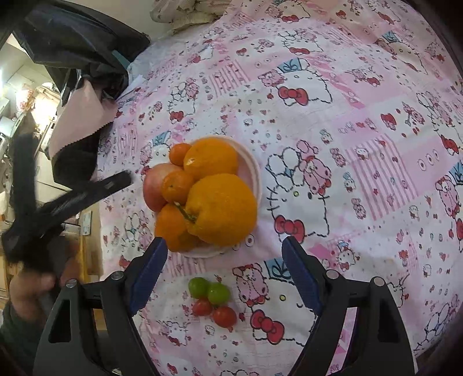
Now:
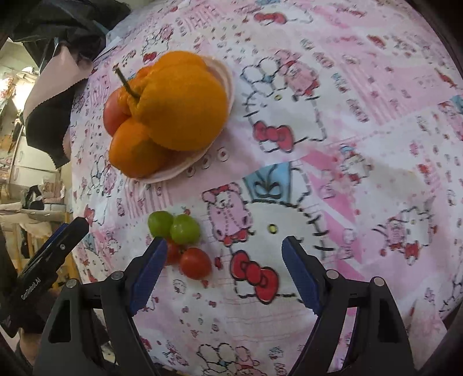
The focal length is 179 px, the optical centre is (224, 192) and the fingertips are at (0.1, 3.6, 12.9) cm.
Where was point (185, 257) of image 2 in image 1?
[217, 312]
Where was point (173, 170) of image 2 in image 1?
[210, 250]
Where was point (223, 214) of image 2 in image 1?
[247, 284]
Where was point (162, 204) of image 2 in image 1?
[198, 271]
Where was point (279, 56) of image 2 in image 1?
[300, 148]
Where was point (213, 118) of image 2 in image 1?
[246, 229]
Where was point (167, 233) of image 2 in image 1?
[204, 295]
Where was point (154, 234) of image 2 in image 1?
[192, 294]
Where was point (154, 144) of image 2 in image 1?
[198, 238]
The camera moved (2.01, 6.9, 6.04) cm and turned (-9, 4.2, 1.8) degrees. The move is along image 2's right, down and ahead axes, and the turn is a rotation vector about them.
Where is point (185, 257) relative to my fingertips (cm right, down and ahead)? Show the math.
Same point in image 1: (217, 312)
Lens distortion: too large to triangulate
Depth: about 16.9 cm
Right of the camera: about -3.9 cm
Down from the camera: about 6.6 cm
Offset = (right, down, depth) - fingertips = (-3.9, 6.6, 16.9) - (0.1, 3.6, 12.9) = (-4.0, 3.0, 4.0) cm
If I closed now, would that point be between the fingertips? no
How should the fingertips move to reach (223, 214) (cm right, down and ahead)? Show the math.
Same point in image 1: (247, 284)
Lens distortion: too large to triangulate
Depth: about 18.2 cm
Right of the camera = (x - centre x) * depth / focal length = (223 - 224) * 18.2 / 179 = -0.1 cm
Down from the camera = (y - centre y) * depth / focal length = (214 - 192) * 18.2 / 179 = 2.2 cm
Offset = (right, down, depth) - fingertips = (-0.1, 2.2, 18.2) - (0.1, 3.6, 12.9) = (-0.2, -1.4, 5.3) cm
If I closed now, would that point be between the fingertips? no
